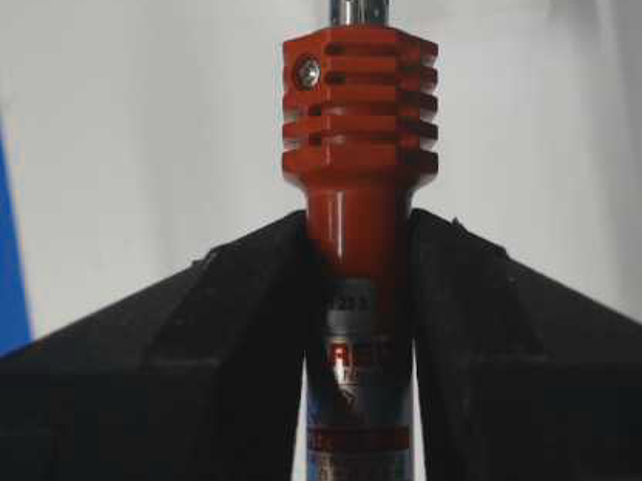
<question>What's the z-distance of the spot at (559,230) from the camera? No need to be exact. Tell me briefly.</question>
<answer>Maybe 25cm.</answer>
<question>Could you estimate how far the spot at (562,60) is from the camera? No need to be exact. Tell me briefly.</question>
<answer>Approximately 25cm.</answer>
<question>what is distance of the spot at (607,235) to the camera
No need to be exact. Tell me briefly.</question>
<answer>Close to 25cm.</answer>
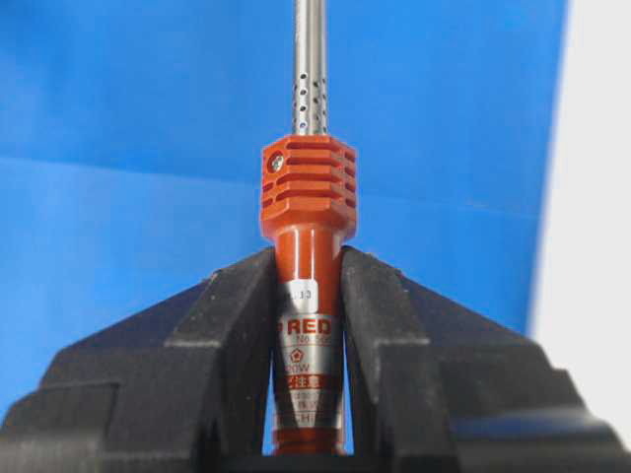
<question>What's the z-distance of the spot at (550,447) from the camera? No need to be exact. Tell me briefly.</question>
<answer>Maybe 6cm.</answer>
<question>Could you estimate how far the spot at (320,39) is from the camera? No need to be exact. Tell me briefly.</question>
<answer>Approximately 16cm.</answer>
<question>what is distance of the spot at (471,109) to the camera
No need to be exact. Tell me briefly.</question>
<answer>Close to 25cm.</answer>
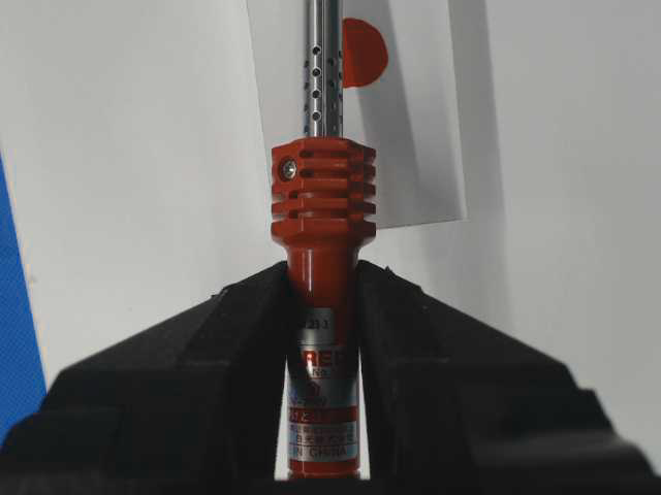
<question>What's the z-distance of the spot at (347,407) from the camera? No need to be exact. Tell me briefly.</question>
<answer>Maybe 14cm.</answer>
<question>Could you estimate how far the spot at (593,344) is from the camera? No need to be exact. Tell me briefly.</question>
<answer>Approximately 21cm.</answer>
<question>what is distance of the spot at (608,225) to the camera
No need to be exact. Tell me briefly.</question>
<answer>Close to 20cm.</answer>
